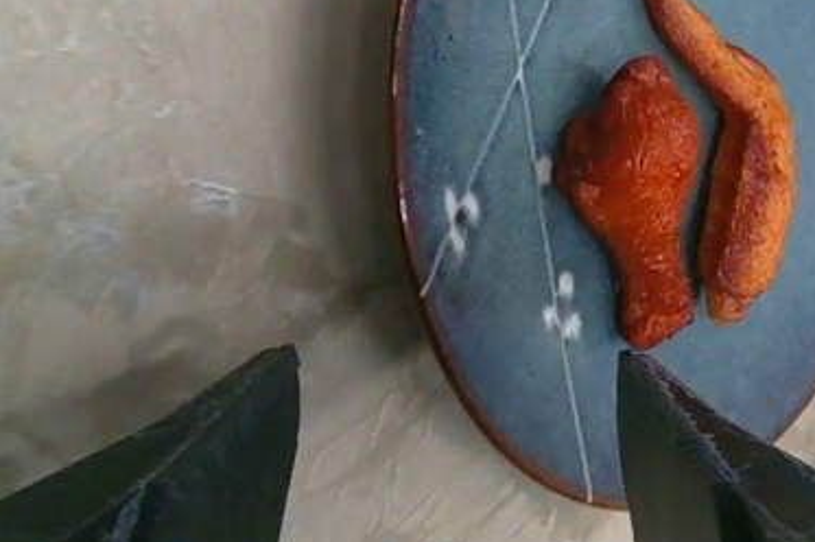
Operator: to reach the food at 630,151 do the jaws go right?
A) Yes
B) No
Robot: A)
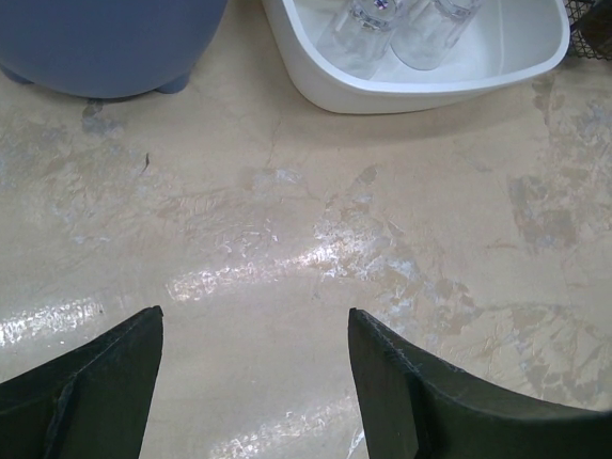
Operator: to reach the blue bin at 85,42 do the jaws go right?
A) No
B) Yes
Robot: A)
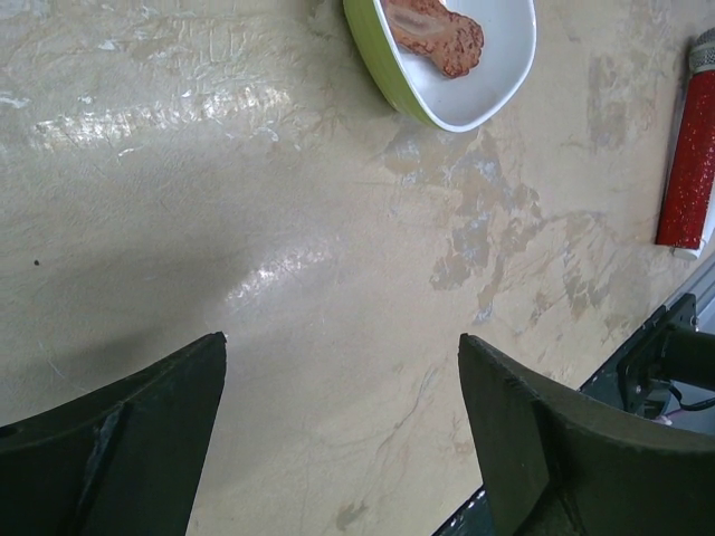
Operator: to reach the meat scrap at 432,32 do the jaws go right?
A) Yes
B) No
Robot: A)
